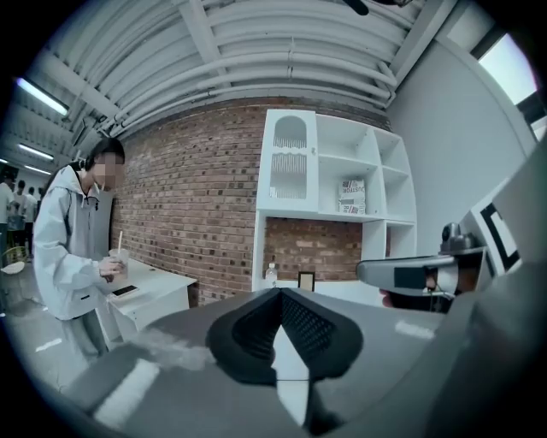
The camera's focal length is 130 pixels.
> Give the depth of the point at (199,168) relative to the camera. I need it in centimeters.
I'd estimate 96.0 cm.
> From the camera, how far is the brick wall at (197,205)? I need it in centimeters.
I'd estimate 93.5 cm.
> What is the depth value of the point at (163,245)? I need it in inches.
The depth is 36.5 in.
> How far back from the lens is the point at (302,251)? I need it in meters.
0.870 m.
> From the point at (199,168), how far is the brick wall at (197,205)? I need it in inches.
I get 13.0 in.
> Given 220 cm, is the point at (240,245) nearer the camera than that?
Yes.
